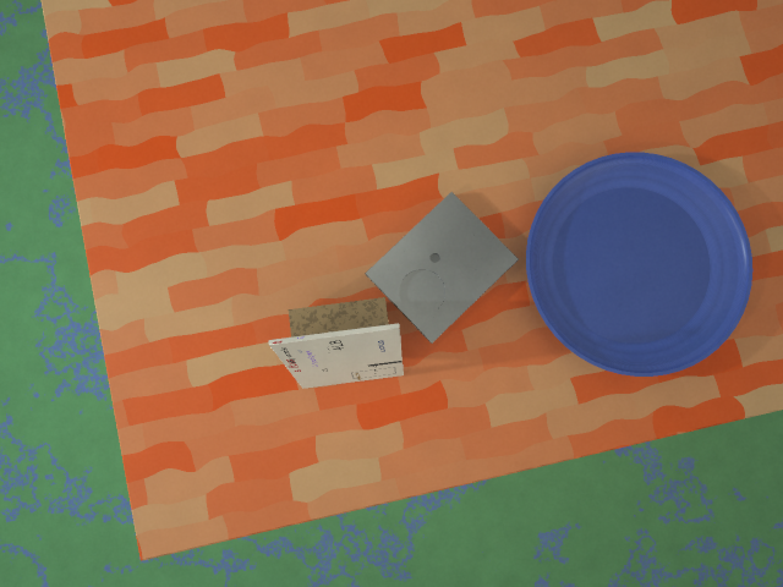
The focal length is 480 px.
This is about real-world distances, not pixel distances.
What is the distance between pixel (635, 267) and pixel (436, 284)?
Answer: 7.8 in
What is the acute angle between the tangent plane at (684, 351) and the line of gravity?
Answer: 63 deg
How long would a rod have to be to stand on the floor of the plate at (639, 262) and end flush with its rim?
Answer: 0.6 in
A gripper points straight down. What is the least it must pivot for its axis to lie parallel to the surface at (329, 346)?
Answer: 23 deg
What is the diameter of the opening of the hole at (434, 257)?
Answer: 0.4 in
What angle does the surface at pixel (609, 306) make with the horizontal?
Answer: 0 deg
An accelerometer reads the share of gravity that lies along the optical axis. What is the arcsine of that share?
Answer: 85 deg
